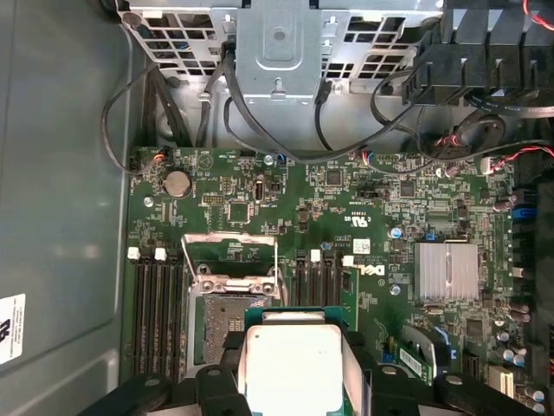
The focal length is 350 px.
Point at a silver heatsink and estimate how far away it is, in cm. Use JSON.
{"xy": [447, 268], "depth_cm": 25.6}
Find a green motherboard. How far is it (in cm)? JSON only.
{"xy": [355, 229], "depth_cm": 26.8}
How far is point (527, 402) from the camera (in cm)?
25.9
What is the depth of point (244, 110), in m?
0.211
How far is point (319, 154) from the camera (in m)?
0.268
